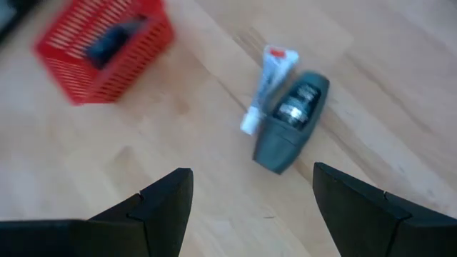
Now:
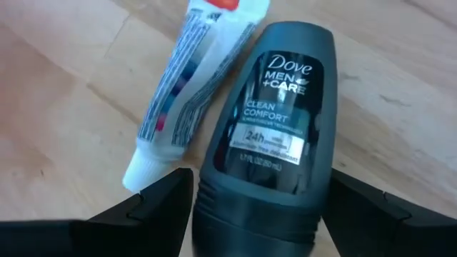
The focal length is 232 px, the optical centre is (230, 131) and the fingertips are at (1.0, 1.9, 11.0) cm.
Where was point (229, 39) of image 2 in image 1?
[283, 69]
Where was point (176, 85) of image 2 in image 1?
[267, 88]
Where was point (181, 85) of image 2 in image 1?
[269, 88]
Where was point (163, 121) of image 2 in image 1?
[261, 100]
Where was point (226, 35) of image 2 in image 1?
[282, 68]
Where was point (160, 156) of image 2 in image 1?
[257, 115]
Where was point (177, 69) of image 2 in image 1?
[266, 80]
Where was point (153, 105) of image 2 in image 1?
[258, 94]
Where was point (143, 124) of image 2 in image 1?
[253, 101]
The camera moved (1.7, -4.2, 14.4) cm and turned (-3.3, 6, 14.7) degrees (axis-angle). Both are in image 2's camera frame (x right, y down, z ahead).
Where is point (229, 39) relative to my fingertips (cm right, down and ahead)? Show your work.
Match in image 1: (283, 69)
Lens distortion: small, but the parallax is too slight for a reliable depth
Estimated depth ≈ 9.9 cm
Right of the camera = (x - centre x) × depth / focal length = (229 - 230) × 9.9 / 232 = 0.0 cm
Down from the camera = (y - centre y) × depth / focal length = (39 - 131) × 9.9 / 232 = -3.9 cm
Offset = (right, down, depth) - fingertips = (0.0, -3.9, 9.9) - (1.0, 1.9, 11.0) = (-1.0, -5.8, -1.1) cm
Is that point where the fingertips would close? no
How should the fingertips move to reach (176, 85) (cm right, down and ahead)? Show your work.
Match in image 1: (267, 88)
Lens distortion: too large to triangulate
Estimated depth ≈ 9.2 cm
Right of the camera = (x - centre x) × depth / focal length = (176 - 230) × 9.2 / 232 = -2.1 cm
Down from the camera = (y - centre y) × depth / focal length = (85 - 131) × 9.2 / 232 = -1.8 cm
Offset = (right, down, depth) - fingertips = (-2.1, -1.8, 9.2) - (1.0, 1.9, 11.0) = (-3.1, -3.7, -1.8) cm
Is that point where the fingertips would close? no
